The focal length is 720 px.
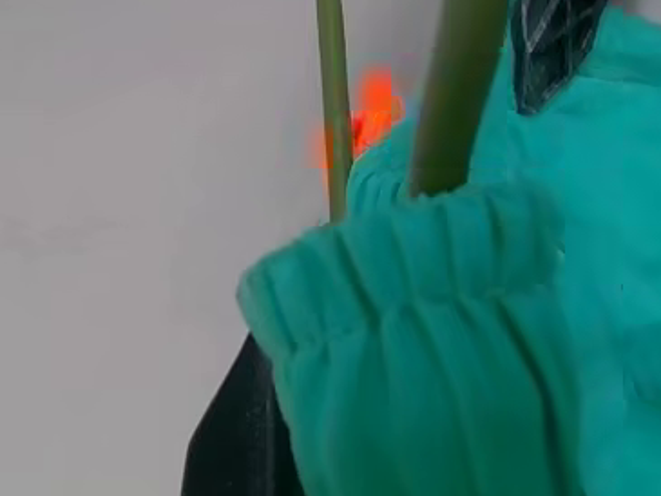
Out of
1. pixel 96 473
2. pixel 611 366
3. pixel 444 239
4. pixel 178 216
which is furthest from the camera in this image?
pixel 178 216

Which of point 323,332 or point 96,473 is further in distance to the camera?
point 96,473

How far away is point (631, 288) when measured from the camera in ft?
0.766

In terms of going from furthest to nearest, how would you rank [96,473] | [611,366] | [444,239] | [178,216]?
[178,216]
[96,473]
[611,366]
[444,239]

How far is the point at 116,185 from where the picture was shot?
0.347 meters

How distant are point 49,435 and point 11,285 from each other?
0.087 m

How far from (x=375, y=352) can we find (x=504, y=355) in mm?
11

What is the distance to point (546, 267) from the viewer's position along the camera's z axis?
2.55 inches

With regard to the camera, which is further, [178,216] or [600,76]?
[178,216]

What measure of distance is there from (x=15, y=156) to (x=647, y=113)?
309 mm

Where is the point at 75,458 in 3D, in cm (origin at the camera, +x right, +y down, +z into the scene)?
(-10.1, 8.3, 27.3)

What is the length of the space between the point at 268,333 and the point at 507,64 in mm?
207

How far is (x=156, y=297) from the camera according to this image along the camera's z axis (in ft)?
0.995

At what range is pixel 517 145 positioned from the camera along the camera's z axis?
0.251 metres

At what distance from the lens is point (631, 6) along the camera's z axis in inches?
12.13

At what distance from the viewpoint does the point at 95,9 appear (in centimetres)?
43.4

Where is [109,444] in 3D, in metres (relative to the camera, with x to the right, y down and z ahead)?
(-0.086, 0.076, 0.272)

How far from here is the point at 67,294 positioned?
32.0 cm

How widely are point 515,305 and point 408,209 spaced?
0.012 metres

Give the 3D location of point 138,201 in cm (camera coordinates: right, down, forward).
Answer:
(-9.2, -2.2, 33.6)

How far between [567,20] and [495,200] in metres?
0.207

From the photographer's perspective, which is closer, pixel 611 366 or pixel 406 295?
pixel 406 295

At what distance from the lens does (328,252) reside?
0.206 feet
